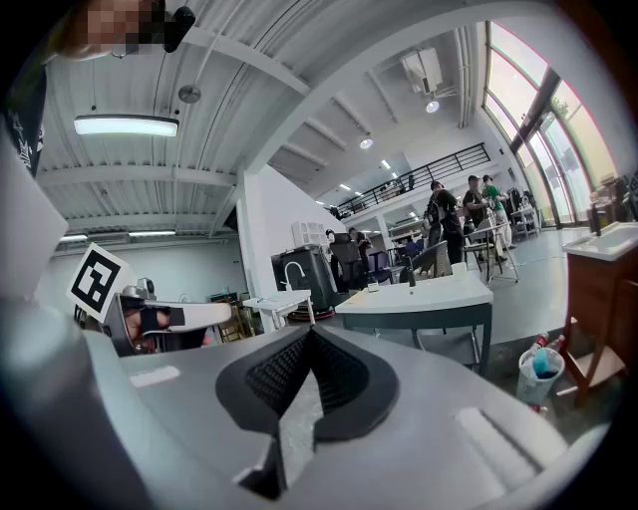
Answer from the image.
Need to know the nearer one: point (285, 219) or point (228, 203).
Point (228, 203) is nearer.
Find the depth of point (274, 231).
I'd say 3.25 metres.
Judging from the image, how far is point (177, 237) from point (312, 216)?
4.19 metres or so.
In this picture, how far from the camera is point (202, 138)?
I'd estimate 1.45 metres.
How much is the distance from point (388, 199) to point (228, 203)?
I'd say 5.94 metres.
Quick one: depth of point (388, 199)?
I'd say 5.93 metres.
